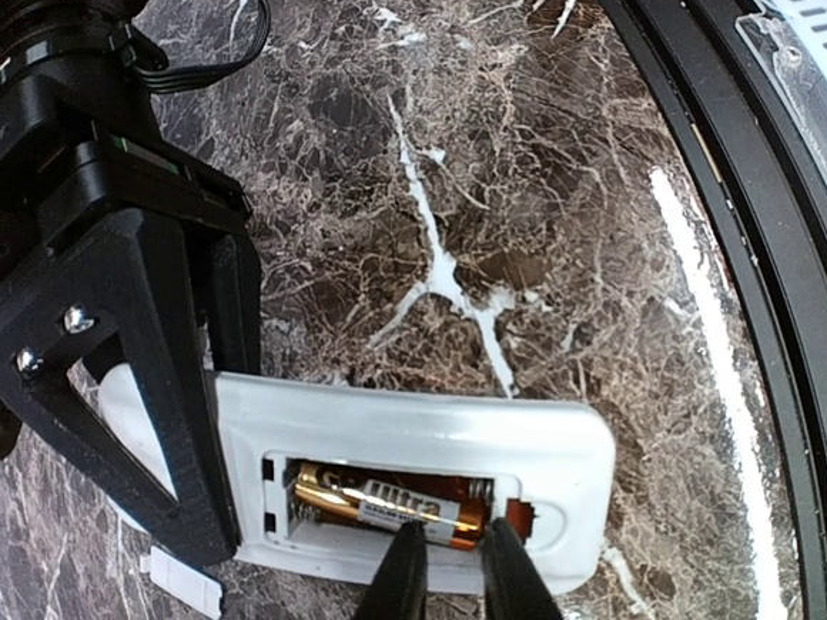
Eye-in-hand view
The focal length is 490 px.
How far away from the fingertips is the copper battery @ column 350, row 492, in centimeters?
2.5 cm
